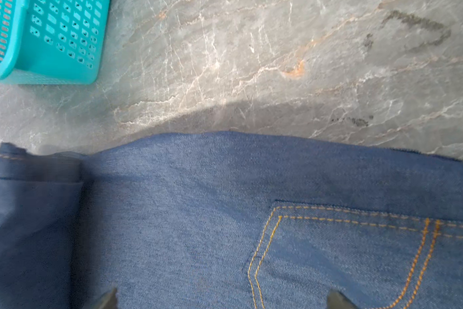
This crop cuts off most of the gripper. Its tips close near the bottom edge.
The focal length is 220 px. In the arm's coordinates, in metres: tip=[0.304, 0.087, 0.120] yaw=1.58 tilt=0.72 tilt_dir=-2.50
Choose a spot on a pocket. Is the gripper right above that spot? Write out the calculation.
Pocket: pixel (444, 280)
Spot straight below the gripper: (272, 255)
Gap right in the picture ≈ 0.099 m
Gap up in the picture ≈ -0.002 m
Picture right, in the arm's axes = (cos(yaw), sin(yaw)) = (cos(1.58), sin(1.58)) = (-0.009, 1.000)
Picture up, in the arm's axes = (-sin(yaw), cos(yaw)) = (-1.000, -0.009)
Move = gap right × picture right + gap up × picture up = 0.099 × (-0.009, 1.000) + (-0.002) × (-1.000, -0.009) = (0.001, 0.099) m
Target = tip + move = (0.304, 0.087) + (0.001, 0.099) = (0.305, 0.186) m
Length of the move = √(0.001² + 0.099²) = 0.099 m
Lined up (within 0.02 m)? 0.099 ≥ 0.02, so no
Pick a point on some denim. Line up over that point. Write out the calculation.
Denim: pixel (223, 225)
Spot straight below the gripper: (272, 255)
Gap right in the picture ≈ -0.042 m
Gap up in the picture ≈ 0.020 m
Picture right, in the arm's axes = (cos(yaw), sin(yaw)) = (cos(1.58), sin(1.58)) = (-0.009, 1.000)
Picture up, in the arm's axes = (-sin(yaw), cos(yaw)) = (-1.000, -0.009)
Move = gap right × picture right + gap up × picture up = -0.042 × (-0.009, 1.000) + 0.020 × (-1.000, -0.009) = (-0.020, -0.042) m
Target = tip + move = (0.304, 0.087) + (-0.020, -0.042) = (0.284, 0.045) m
Length of the move = √((-0.020)² + (-0.042)²) = 0.047 m
Lined up already (within 0.02 m)? 0.047 ≥ 0.02, so no
